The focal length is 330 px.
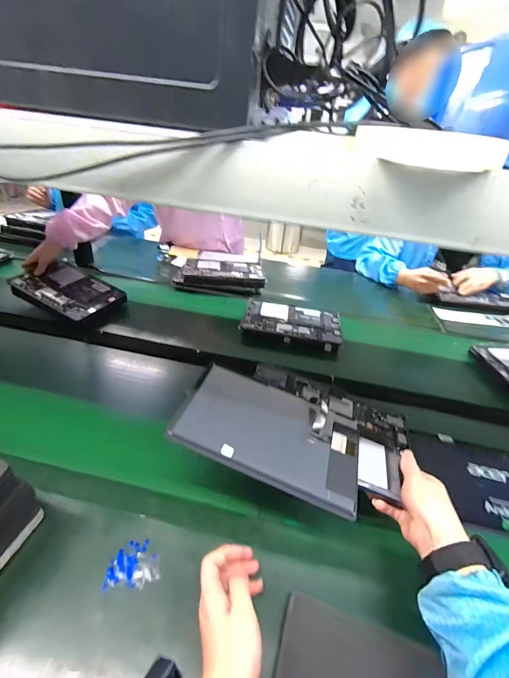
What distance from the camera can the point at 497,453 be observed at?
62.6 centimetres

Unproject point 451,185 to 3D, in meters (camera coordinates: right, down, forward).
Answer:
(0.124, -0.097, 0.212)

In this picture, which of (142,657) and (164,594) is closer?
(142,657)

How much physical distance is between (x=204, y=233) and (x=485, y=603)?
4.036 ft

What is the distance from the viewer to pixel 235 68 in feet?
0.697

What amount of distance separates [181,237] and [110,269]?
323mm

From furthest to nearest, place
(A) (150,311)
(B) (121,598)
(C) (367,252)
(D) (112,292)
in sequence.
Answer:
1. (C) (367,252)
2. (A) (150,311)
3. (D) (112,292)
4. (B) (121,598)

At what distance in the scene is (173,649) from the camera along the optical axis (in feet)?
1.190

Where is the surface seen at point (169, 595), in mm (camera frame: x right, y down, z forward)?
(-100, 301, 398)

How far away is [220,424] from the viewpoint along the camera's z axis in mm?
458

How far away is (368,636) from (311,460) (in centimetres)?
19.7

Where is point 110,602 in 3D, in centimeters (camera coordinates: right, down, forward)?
(-16.7, 30.6, 39.1)

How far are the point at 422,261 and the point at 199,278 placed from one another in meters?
0.885

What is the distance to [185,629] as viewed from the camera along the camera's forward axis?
377 millimetres

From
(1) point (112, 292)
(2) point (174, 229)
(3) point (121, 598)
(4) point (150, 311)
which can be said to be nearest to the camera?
(3) point (121, 598)

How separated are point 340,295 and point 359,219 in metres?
1.549

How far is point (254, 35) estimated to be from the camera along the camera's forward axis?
20.4cm

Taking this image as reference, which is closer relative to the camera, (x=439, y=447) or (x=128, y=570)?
(x=128, y=570)

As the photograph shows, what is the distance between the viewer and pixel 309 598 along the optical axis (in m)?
0.423

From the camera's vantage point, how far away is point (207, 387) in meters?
0.500

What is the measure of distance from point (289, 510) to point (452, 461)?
0.304 meters

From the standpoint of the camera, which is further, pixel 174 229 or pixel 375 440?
pixel 174 229

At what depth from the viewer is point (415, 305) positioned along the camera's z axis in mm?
1168
